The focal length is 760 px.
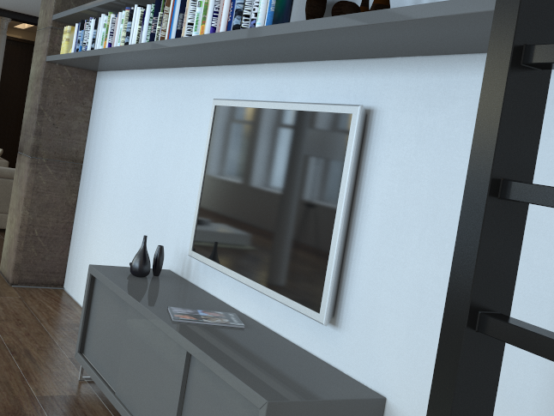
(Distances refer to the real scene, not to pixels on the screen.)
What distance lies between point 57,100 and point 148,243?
1.89m

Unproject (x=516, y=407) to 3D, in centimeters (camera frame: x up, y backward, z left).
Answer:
(-54, -206, -64)

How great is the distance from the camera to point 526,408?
2025 mm

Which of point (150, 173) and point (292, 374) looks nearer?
point (292, 374)

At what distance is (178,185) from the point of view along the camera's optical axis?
4.27m

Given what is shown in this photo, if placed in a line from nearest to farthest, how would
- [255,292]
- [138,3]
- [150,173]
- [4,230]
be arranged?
[255,292], [138,3], [150,173], [4,230]

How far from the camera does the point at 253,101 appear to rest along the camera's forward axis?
3446mm

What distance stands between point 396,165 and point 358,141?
0.21 metres

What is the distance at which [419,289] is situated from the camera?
8.00 feet

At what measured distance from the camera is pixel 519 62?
1481mm

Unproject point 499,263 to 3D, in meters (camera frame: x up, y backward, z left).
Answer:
(-0.11, -1.53, -0.45)

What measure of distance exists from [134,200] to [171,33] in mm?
1542

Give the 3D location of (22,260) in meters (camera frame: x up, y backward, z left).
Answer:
(-0.40, -5.92, 1.95)

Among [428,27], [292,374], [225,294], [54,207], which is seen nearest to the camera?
[428,27]

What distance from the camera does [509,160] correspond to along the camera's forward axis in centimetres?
151

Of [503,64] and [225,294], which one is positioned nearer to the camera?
[503,64]

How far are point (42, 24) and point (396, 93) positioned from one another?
4218mm

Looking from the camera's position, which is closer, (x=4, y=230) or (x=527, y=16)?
(x=527, y=16)

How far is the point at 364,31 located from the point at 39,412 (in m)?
2.36

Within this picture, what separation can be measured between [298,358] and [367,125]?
0.90 metres

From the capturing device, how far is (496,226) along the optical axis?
1.51m

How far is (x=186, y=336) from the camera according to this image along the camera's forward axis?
2897mm

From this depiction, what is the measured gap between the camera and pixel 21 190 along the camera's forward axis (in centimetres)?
595
